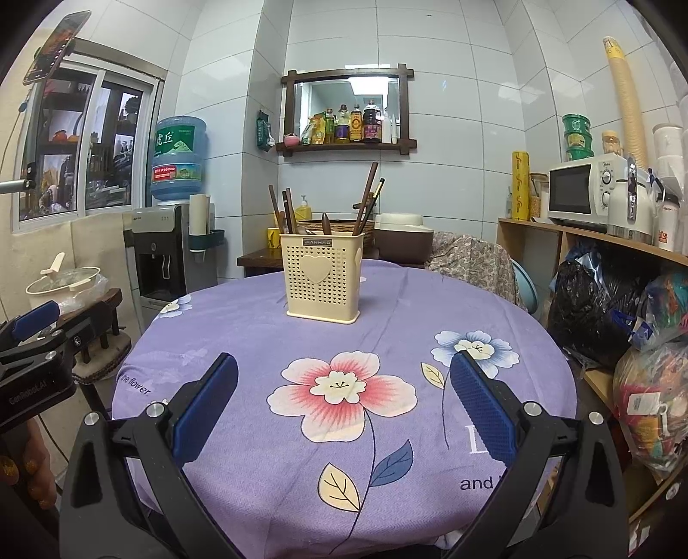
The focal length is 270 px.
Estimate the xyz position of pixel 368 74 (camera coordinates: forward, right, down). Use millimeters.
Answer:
(1161, 138, -1141)

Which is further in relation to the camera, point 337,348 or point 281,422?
point 337,348

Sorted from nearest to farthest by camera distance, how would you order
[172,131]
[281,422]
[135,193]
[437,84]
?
[281,422] < [172,131] < [135,193] < [437,84]

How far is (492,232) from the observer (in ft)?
4.323

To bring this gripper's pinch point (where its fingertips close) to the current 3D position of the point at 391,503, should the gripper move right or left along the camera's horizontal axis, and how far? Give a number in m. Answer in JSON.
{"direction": "right", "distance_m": 0.034}

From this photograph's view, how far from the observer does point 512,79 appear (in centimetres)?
103.0

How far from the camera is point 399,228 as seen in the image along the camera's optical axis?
0.926 metres

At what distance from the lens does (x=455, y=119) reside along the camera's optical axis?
47.01 inches

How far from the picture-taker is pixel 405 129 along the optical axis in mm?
1232

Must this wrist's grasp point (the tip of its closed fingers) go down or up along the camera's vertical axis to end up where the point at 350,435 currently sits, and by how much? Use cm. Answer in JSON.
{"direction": "down", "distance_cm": 11.1}

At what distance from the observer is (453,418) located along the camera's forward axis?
0.749 feet

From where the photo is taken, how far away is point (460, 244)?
94.3cm

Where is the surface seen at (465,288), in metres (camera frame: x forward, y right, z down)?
(0.637, 0.316, 0.029)

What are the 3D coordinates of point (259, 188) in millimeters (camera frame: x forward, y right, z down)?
(1239, -430, -452)

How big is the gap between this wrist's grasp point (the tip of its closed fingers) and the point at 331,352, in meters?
0.249

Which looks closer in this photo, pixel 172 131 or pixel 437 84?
pixel 172 131

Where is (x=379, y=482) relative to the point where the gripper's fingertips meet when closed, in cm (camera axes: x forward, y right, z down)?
(3.3, 2.7, 12.6)

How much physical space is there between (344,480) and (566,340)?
2.634ft

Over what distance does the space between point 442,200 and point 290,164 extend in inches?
34.65

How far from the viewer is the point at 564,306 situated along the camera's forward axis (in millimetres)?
597

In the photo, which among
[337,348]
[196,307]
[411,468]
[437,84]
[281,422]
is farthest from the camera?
[437,84]

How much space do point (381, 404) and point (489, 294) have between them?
18.29 inches

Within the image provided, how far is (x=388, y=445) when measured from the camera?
0.202 m

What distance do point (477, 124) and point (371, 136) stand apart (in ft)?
2.081

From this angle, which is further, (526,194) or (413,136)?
(413,136)

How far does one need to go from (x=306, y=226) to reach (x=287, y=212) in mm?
597

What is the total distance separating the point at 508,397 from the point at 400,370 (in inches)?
10.38
